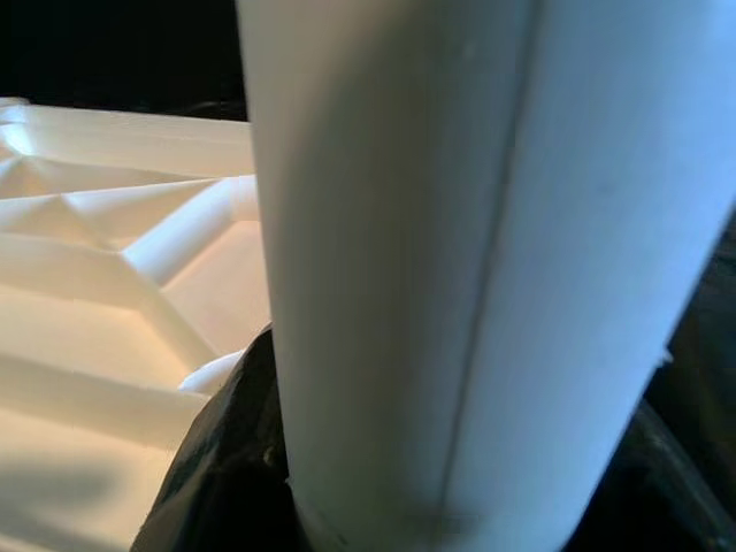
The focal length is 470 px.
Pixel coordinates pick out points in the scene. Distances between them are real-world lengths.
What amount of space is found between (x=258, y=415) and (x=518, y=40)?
0.05 metres

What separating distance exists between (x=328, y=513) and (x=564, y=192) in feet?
0.15

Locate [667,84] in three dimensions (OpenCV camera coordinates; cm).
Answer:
(2.7, -1.7, 4.2)

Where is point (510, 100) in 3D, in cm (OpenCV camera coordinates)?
(1.3, -1.5, 4.2)

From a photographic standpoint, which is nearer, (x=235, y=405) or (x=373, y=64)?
(x=373, y=64)

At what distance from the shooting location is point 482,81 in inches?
1.61

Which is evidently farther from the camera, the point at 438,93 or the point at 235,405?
the point at 235,405

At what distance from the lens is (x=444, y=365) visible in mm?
54

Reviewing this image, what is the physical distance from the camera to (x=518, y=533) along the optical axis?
5.5 centimetres

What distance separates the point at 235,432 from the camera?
0.06 m

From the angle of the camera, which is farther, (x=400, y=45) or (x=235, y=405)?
(x=235, y=405)

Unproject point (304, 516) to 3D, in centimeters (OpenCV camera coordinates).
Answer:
(-0.8, 3.2, 6.0)

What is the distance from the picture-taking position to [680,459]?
0.193ft

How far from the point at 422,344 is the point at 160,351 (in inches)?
6.20

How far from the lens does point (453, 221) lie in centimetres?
4.6

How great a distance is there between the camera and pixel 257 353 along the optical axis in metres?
0.07

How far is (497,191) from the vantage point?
45 millimetres

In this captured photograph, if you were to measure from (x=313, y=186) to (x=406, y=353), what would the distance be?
2.1 cm

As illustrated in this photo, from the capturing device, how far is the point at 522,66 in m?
0.04
